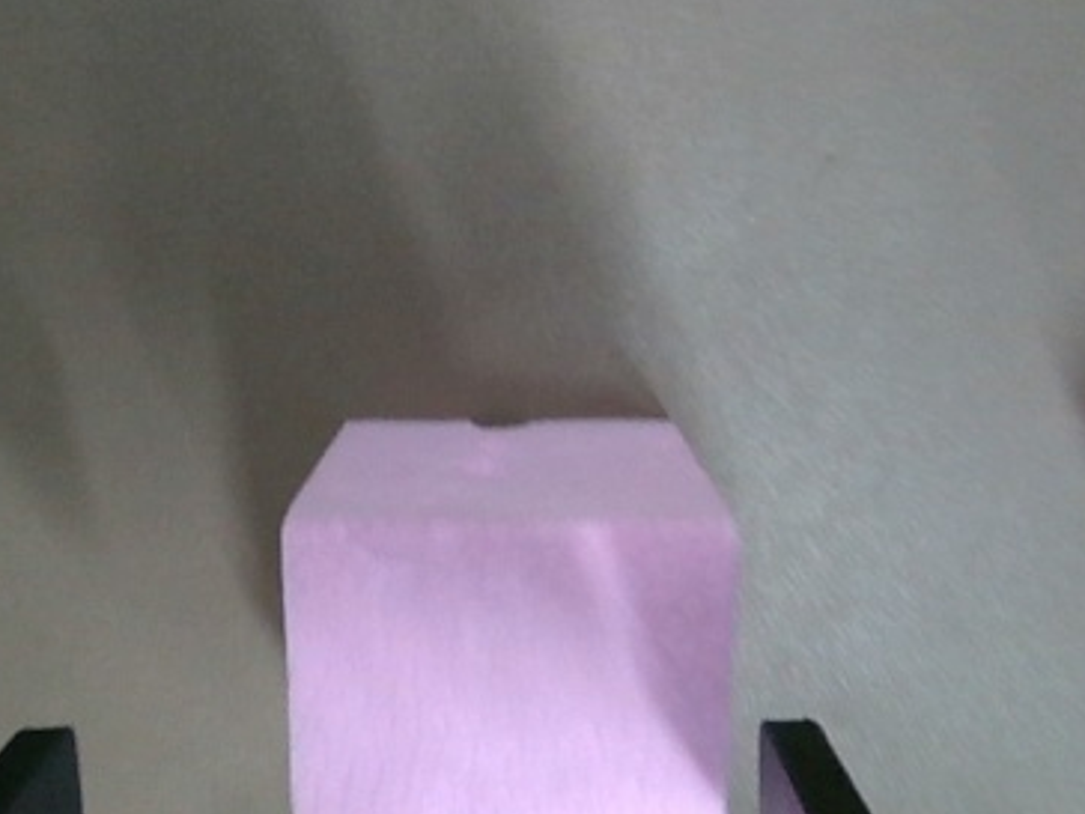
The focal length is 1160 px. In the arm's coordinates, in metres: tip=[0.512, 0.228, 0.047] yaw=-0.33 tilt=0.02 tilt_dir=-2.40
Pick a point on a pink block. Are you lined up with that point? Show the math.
Pink block: pixel (508, 594)
Where the gripper would land: (423, 737)
Offset right in the picture ≈ 0.012 m
Offset up in the picture ≈ 0.025 m
Picture right, in the arm's axes = (cos(yaw), sin(yaw)) = (cos(-0.33), sin(-0.33)) = (0.946, -0.324)
Picture up, in the arm's axes = (-sin(yaw), cos(yaw)) = (0.324, 0.946)
Move = offset right × picture right + offset up × picture up = 0.012 × (0.946, -0.324) + 0.025 × (0.324, 0.946) = (0.019, 0.020) m
Target = tip + move = (0.512, 0.228) + (0.019, 0.020) = (0.531, 0.248) m
Length of the move = √(0.019² + 0.020²) = 0.028 m
Lined up (within 0.02 m)? 0.028 ≥ 0.02, so no
